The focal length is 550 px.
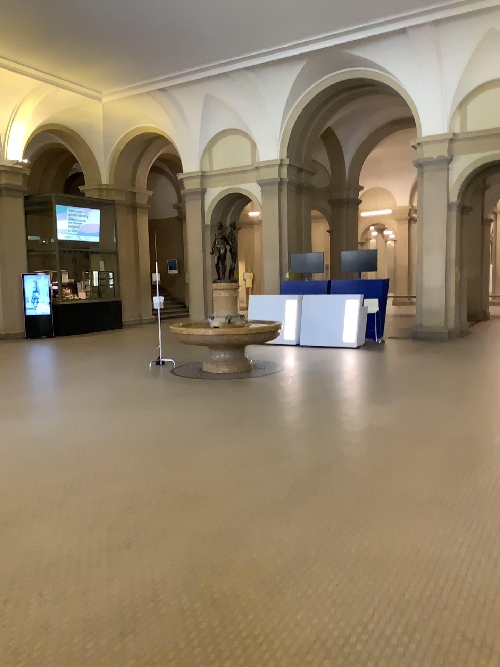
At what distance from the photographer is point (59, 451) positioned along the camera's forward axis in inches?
196

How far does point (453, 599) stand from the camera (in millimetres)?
2689

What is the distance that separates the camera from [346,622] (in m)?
2.53

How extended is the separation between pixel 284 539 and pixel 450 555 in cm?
95

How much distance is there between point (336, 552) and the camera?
3170mm

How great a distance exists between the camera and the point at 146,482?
14.0ft

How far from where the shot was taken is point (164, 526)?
3.54 meters

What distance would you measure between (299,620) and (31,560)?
5.19 ft

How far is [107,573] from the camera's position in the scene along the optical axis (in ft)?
9.80

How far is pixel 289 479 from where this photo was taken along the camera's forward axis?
14.0 feet

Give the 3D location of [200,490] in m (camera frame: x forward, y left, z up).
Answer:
(4.11, 0.36, -1.22)

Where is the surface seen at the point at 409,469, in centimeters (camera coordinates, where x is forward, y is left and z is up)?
(441, -127, -114)

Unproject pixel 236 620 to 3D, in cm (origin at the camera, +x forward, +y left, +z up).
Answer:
(256, 6, -136)

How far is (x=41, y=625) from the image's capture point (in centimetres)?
255
